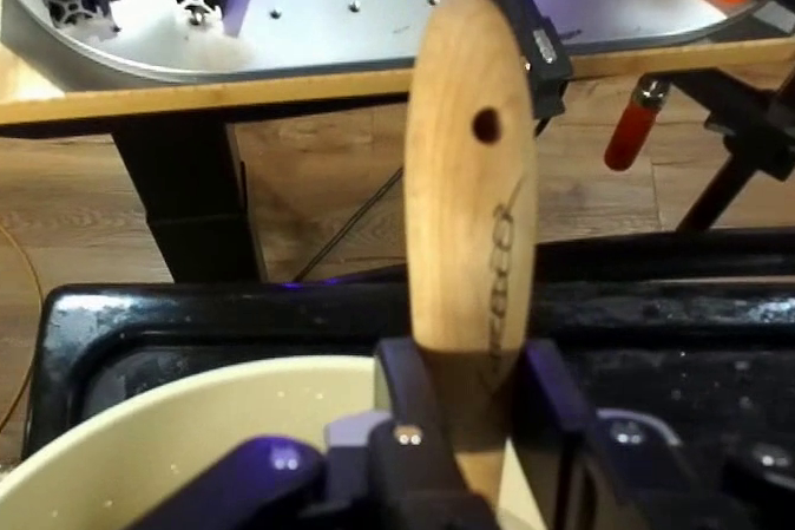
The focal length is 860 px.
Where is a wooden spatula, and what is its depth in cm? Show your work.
Location: (472, 161)
Edge pixels: (407, 248), (534, 248)
Size in the image = 534 − 407 = 127 px
Physical size ≈ 2.3 cm
Depth = focal length × physical size / size in the image = 860 × 2.3 / 127 = 15.6 cm
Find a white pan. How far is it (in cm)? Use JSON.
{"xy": [100, 476], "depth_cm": 24.0}
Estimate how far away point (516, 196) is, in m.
0.15
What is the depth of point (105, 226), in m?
1.42
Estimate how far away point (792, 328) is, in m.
0.35
